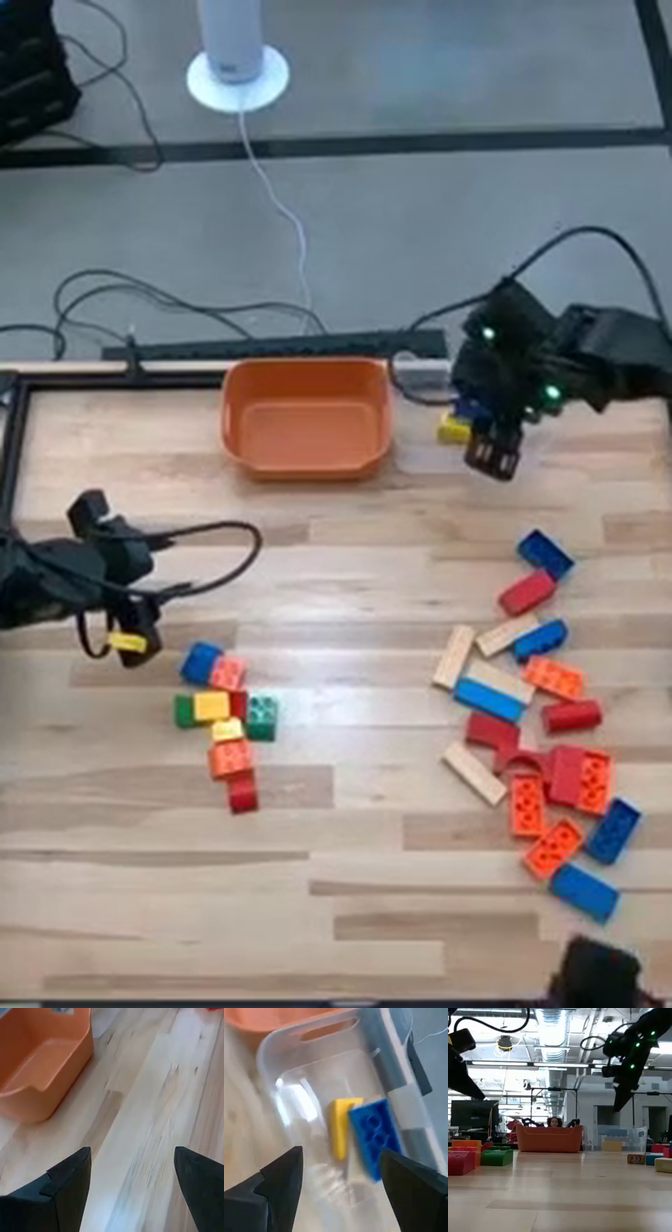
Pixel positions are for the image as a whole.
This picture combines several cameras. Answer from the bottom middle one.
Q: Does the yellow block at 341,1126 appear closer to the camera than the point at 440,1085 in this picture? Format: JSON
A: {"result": true}
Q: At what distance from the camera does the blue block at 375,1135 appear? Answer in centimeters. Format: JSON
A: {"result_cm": 19}
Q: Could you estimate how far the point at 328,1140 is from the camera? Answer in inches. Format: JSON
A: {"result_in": 9}
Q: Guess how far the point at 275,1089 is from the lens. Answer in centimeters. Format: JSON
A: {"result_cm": 22}
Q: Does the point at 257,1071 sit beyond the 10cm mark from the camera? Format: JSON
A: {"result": true}
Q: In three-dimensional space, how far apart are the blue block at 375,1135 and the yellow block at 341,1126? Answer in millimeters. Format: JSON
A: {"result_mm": 33}
